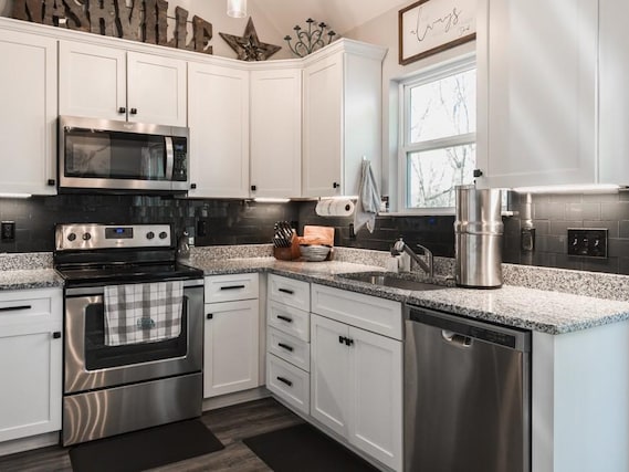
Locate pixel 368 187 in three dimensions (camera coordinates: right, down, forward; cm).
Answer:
(34, -30, 313)

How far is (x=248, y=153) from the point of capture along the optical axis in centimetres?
360

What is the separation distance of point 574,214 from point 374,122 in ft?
4.84

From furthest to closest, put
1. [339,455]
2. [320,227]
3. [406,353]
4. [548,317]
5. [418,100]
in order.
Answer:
[320,227], [418,100], [339,455], [406,353], [548,317]

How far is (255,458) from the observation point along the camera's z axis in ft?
8.35

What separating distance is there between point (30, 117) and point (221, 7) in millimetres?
1644

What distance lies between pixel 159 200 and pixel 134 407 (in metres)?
1.39

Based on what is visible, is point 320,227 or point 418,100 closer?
point 418,100

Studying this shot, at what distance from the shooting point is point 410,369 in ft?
7.00

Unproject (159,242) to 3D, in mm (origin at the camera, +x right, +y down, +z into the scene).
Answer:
(-1062, 46, 3443)

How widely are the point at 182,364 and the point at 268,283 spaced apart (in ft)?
2.36

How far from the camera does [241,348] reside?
3.22m

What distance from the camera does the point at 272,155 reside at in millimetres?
3595

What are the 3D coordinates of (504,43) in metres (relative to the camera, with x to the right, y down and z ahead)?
(0.79, -0.80, 2.11)

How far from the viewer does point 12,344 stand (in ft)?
8.22

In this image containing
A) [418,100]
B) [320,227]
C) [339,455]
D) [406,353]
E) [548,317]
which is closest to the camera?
[548,317]

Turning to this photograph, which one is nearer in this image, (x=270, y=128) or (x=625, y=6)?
(x=625, y=6)

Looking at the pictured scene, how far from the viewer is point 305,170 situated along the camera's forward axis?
3544 millimetres

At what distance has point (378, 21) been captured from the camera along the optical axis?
333 centimetres

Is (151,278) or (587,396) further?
(151,278)

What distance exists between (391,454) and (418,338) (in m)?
0.57

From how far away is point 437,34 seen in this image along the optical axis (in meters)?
2.86

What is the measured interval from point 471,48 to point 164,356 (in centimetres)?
242
